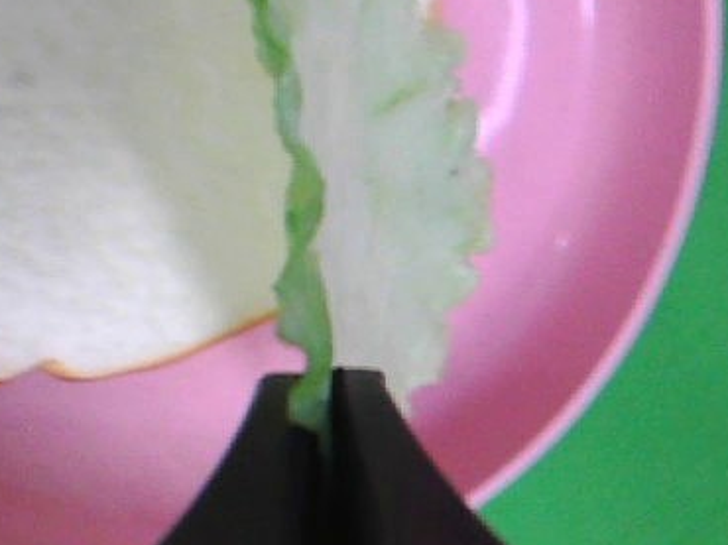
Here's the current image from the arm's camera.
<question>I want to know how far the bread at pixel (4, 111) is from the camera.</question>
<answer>15.9 cm</answer>
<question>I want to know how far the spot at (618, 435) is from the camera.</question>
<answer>26.9 cm</answer>
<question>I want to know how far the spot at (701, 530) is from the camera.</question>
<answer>29.0 cm</answer>
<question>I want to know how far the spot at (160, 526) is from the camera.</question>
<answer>19.8 cm</answer>
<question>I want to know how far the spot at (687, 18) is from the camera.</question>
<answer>21.2 cm</answer>
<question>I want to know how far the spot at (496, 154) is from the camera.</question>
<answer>22.6 cm</answer>
